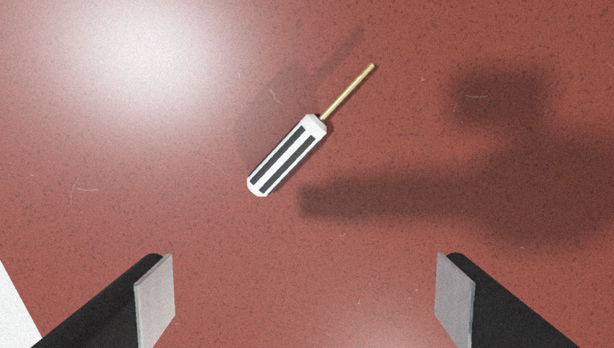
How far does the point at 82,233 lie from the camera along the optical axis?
0.821 feet

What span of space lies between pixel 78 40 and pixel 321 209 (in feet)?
0.623

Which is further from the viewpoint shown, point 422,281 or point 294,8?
point 422,281

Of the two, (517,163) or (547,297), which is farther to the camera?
(547,297)

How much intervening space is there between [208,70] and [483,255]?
0.237m

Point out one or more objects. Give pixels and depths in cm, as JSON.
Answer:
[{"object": "screwdriver", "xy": [295, 146], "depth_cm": 21.8}]

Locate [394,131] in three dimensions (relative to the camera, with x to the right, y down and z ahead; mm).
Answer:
(60, -29, 235)

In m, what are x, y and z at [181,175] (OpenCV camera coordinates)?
(-0.087, 0.001, 0.240)

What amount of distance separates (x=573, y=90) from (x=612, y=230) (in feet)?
0.373

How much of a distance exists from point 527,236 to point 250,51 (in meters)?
0.239

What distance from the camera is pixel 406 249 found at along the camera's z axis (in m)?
0.259

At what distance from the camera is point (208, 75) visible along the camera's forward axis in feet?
0.730

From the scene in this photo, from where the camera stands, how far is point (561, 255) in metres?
0.263

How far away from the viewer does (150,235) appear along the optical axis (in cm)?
25.2

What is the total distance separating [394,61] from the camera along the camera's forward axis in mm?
222

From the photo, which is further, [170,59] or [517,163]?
[517,163]

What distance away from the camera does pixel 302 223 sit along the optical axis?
252 mm

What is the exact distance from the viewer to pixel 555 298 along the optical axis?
10.76 inches
